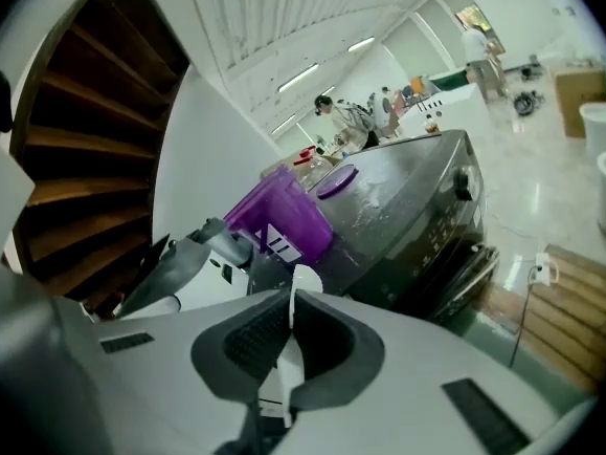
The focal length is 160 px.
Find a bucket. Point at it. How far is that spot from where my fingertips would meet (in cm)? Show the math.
Where the fingertips would meet: at (285, 288), depth ≈ 10.7 cm
Bucket: at (279, 216), depth ≈ 23.8 cm
Ahead = object depth − fingertip depth = 23.8 − 10.7 = 13.1 cm
Right of the fingertips ≈ -1.6 cm
Down from the fingertips ≈ -4.9 cm
Distance = √(ahead² + right² + down²) = √(13.1² + (-1.6)² + (-4.9)²) = 14.1 cm
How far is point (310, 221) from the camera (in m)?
0.265
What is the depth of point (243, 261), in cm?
105.5
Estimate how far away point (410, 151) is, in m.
0.309
